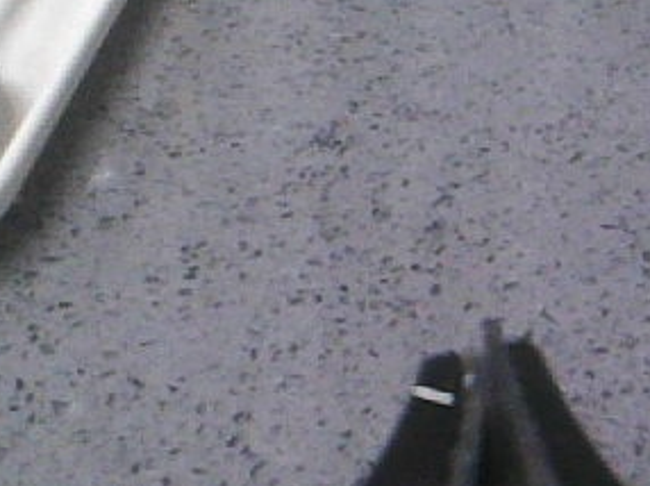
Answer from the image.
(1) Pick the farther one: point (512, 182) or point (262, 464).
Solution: Point (512, 182) is more distant.
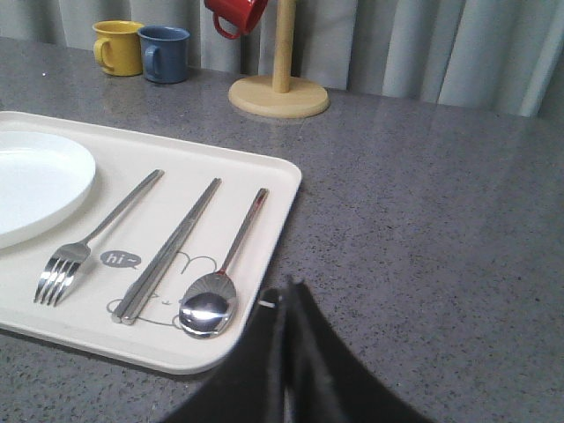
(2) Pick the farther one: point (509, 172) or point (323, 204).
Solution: Point (509, 172) is more distant.
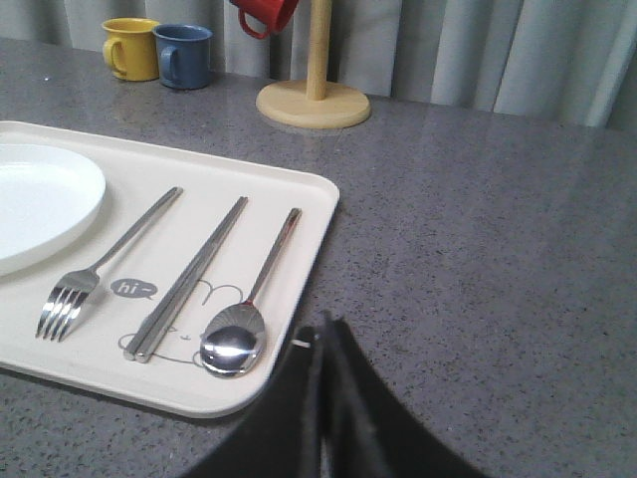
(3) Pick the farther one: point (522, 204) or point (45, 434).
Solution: Point (522, 204) is more distant.
